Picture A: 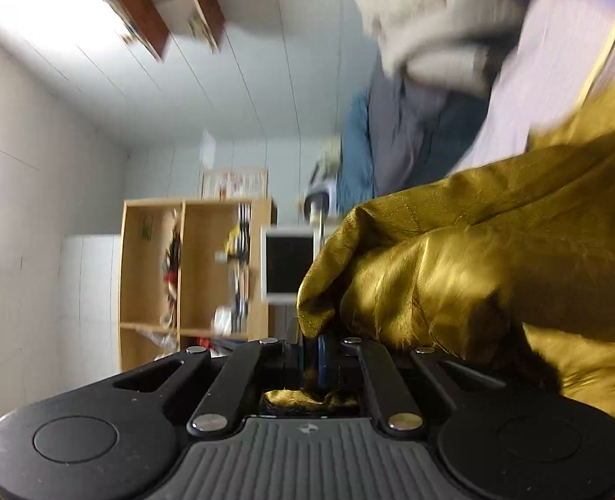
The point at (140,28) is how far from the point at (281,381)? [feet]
5.2 ft
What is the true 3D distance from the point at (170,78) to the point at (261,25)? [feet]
2.4 ft
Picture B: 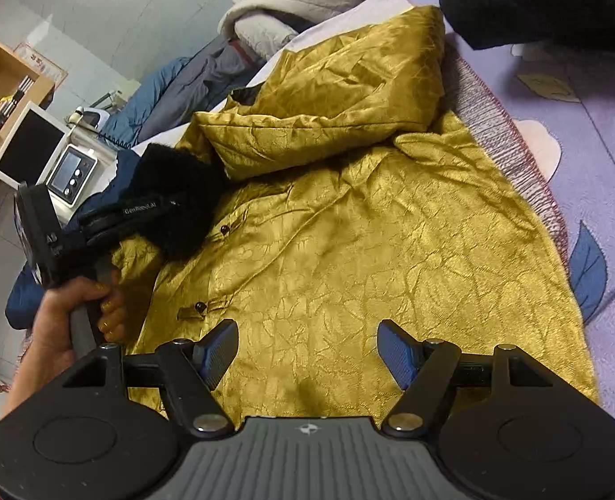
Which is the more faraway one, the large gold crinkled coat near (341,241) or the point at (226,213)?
The point at (226,213)
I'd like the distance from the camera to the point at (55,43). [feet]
5.3 ft
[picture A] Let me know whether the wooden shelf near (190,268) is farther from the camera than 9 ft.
Nope
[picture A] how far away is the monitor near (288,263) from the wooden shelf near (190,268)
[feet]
1.8 ft
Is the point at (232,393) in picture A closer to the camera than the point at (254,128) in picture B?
Yep
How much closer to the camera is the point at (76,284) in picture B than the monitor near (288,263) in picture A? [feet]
4.3 ft
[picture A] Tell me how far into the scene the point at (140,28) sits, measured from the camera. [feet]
3.5 ft
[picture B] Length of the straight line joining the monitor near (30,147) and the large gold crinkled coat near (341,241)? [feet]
4.9 ft
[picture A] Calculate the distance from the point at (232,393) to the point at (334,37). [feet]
5.7 ft
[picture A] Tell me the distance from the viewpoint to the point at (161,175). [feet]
8.7 ft
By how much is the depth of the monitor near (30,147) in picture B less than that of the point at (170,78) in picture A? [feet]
2.3 ft
